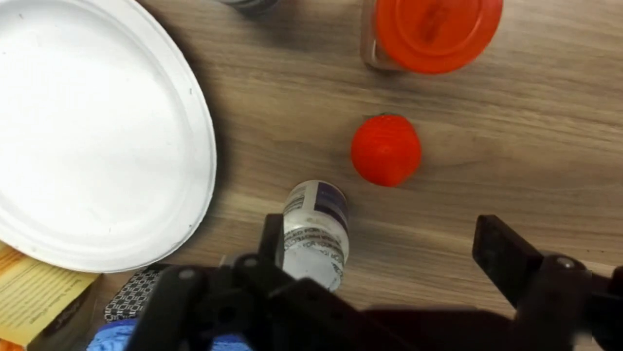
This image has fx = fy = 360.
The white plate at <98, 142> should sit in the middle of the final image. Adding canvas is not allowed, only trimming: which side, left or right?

right

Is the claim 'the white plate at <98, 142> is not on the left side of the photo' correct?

no

